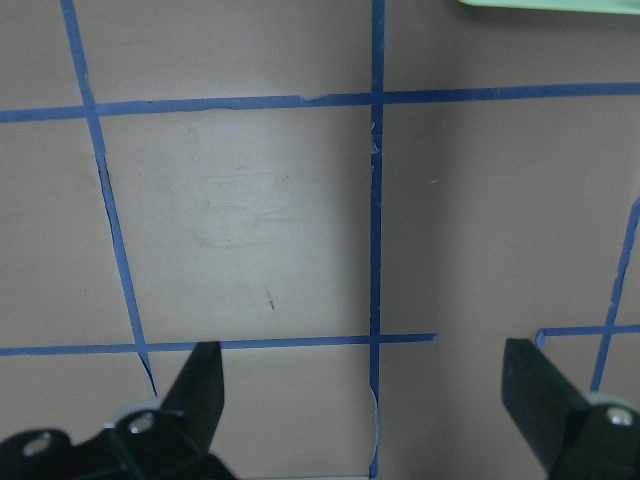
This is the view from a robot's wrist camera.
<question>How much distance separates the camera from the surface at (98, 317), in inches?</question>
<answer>Roughly 18.4 in.</answer>
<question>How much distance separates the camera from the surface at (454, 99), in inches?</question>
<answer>Roughly 15.5 in.</answer>
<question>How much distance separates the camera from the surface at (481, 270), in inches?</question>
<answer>Roughly 17.9 in.</answer>
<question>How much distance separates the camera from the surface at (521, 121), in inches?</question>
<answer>Roughly 15.8 in.</answer>
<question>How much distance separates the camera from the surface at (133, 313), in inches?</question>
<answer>Roughly 18.3 in.</answer>
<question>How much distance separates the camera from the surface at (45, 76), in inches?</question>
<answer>Roughly 15.0 in.</answer>
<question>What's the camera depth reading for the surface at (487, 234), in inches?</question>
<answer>That's 17.3 in.</answer>
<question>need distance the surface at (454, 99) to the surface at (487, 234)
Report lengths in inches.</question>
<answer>Approximately 5.1 in.</answer>
